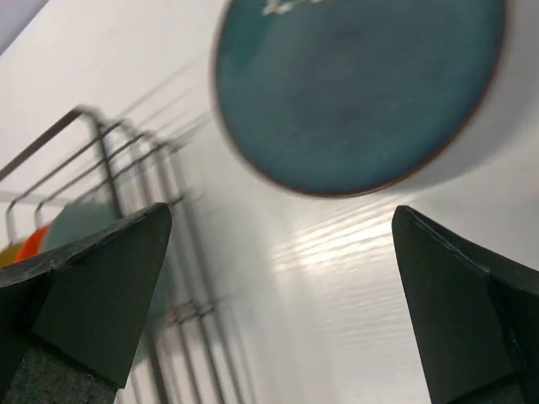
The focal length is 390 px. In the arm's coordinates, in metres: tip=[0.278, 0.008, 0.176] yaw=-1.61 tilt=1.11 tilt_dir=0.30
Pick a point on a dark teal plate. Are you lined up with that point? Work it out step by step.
Dark teal plate: pixel (357, 56)
Where the gripper would land, going straight down: (409, 215)
Error right in the picture: about -0.019 m
Error up in the picture: about 0.110 m
Picture right, in the arm's axes = (cos(yaw), sin(yaw)) = (cos(-1.61), sin(-1.61)) = (-0.039, -0.999)
Picture up, in the arm's axes = (-sin(yaw), cos(yaw)) = (0.999, -0.039)
Move = error right * picture right + error up * picture up = -0.019 * (-0.039, -0.999) + 0.110 * (0.999, -0.039) = (0.111, 0.015) m
Target = tip + move = (0.278, 0.008) + (0.111, 0.015) = (0.389, 0.023) m
Distance to move = sqrt(0.111^2 + 0.015^2) = 0.112 m
Lined up (within 0.02 m)? 0.112 >= 0.02, so no
